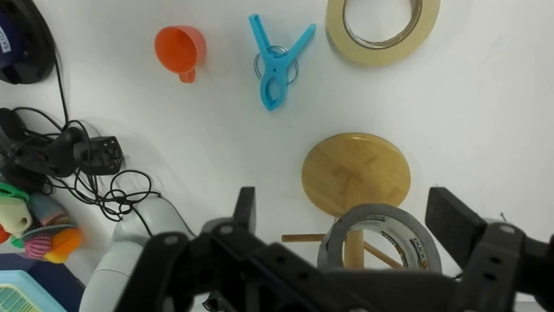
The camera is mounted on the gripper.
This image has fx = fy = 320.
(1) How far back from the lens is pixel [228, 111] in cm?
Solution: 47.6
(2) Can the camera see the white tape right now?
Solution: yes
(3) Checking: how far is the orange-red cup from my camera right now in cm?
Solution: 41.2
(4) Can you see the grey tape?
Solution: yes
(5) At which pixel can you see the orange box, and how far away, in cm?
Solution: not found
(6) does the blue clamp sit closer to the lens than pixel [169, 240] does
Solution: no
